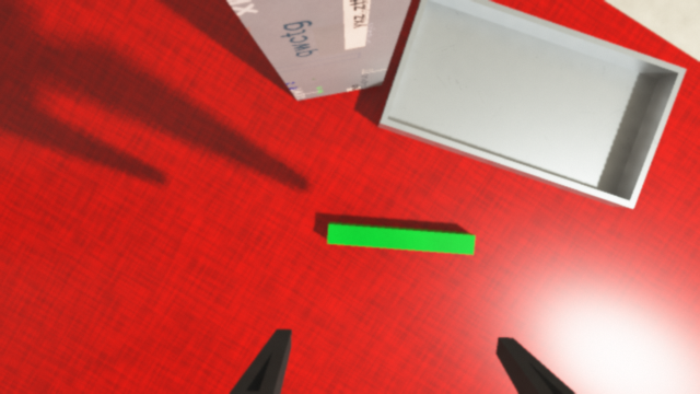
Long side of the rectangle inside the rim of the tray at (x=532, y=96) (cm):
12
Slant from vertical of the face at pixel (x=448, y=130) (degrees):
90
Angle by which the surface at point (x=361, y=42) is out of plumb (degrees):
0
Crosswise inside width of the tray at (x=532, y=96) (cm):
6
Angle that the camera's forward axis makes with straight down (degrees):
3
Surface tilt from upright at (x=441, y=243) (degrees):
90
